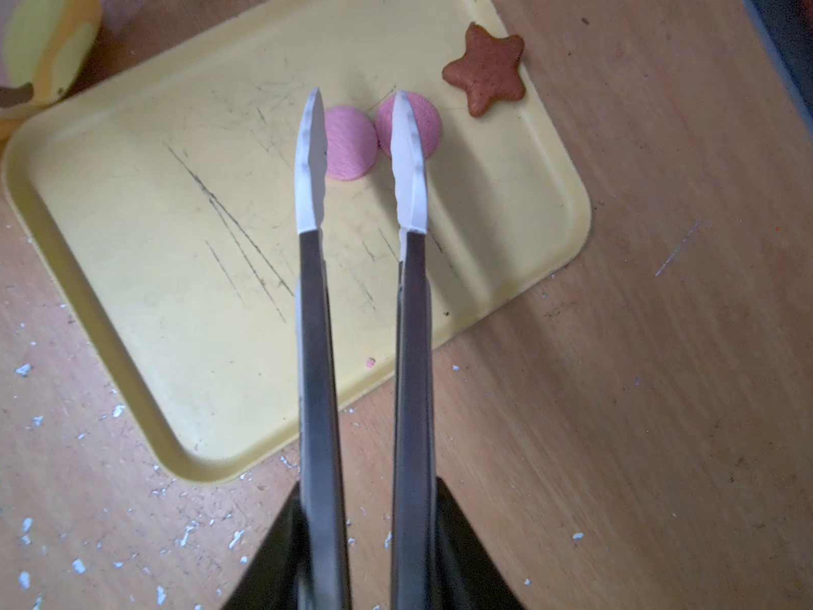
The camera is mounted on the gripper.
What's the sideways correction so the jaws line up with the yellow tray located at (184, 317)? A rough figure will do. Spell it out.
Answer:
left by eleven centimetres
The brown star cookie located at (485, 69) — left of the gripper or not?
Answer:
no
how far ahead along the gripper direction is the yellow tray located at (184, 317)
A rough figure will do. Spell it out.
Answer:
twelve centimetres
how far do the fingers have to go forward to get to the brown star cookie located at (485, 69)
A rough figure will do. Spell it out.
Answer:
nineteen centimetres
